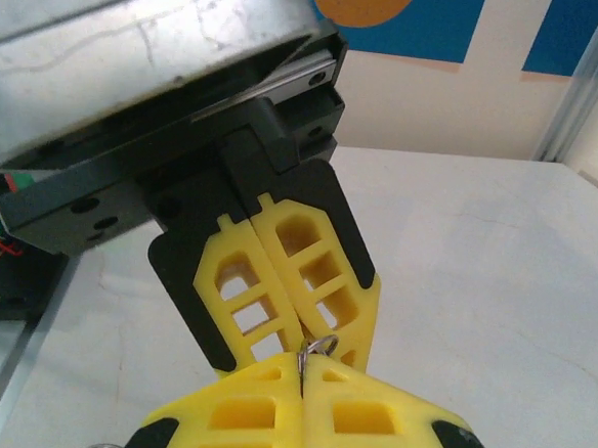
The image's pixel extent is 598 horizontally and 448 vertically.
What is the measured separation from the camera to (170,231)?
0.098 meters

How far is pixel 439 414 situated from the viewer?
6.6cm

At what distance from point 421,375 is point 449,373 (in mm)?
23

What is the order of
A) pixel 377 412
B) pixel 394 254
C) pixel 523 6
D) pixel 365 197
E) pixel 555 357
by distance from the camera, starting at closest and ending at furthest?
1. pixel 377 412
2. pixel 555 357
3. pixel 394 254
4. pixel 365 197
5. pixel 523 6

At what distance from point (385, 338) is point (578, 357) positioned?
165 millimetres

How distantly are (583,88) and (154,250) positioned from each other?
817 mm

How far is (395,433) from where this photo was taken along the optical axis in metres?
0.065

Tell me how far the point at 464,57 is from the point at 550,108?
207 mm

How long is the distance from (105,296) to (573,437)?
354mm

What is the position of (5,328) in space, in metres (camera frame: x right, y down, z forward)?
(-0.206, 0.074, 0.278)

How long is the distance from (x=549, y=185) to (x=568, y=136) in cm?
18.1

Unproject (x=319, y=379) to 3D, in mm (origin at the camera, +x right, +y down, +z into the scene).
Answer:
(4, 30, 78)

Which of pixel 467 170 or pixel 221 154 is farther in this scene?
pixel 467 170

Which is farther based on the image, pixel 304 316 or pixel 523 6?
pixel 523 6

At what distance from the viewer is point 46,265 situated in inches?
12.53

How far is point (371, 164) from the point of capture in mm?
587

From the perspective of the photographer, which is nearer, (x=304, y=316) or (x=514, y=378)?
(x=304, y=316)

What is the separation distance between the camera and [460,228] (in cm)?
47.4

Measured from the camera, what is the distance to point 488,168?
2.090ft

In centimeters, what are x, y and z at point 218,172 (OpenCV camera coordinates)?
(-2.1, -1.3, 10.4)

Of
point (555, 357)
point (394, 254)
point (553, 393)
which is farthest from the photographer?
point (394, 254)

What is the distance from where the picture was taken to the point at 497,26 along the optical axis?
620mm

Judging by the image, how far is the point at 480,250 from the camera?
1.453 feet
